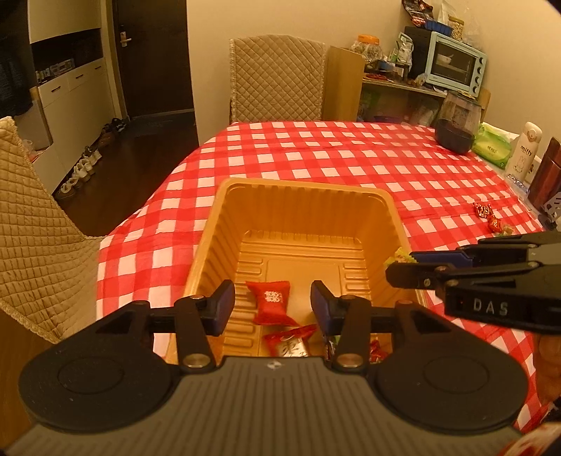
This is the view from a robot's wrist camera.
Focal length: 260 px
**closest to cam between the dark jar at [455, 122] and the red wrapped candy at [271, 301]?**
The nearer one is the red wrapped candy.

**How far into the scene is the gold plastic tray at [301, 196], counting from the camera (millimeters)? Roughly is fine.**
I'd estimate 319mm.

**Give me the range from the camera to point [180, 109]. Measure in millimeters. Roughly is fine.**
2740mm.

